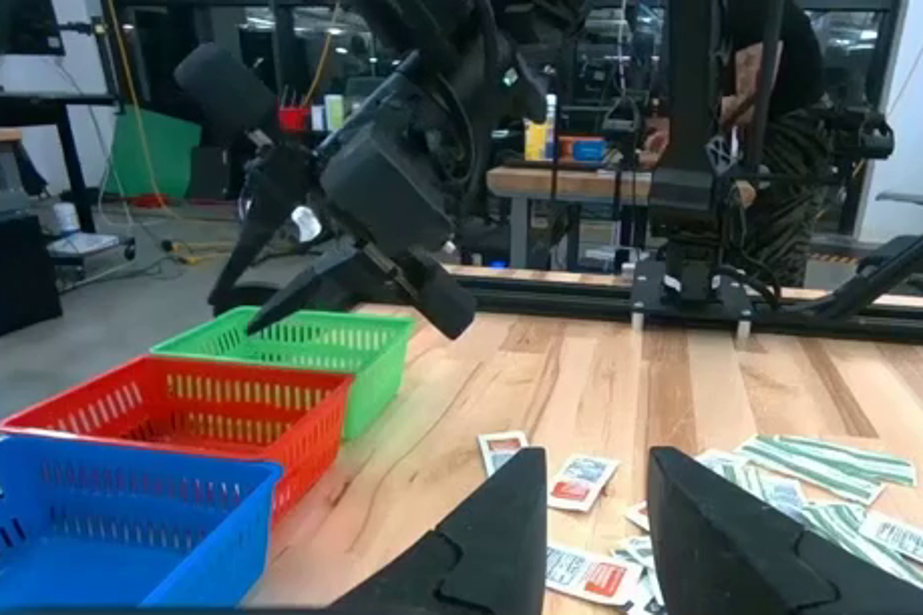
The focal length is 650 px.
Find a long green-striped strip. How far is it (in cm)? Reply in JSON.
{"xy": [785, 463], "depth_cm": 43.0}
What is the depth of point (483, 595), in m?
0.06
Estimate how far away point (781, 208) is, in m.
2.01
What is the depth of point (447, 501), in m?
0.38
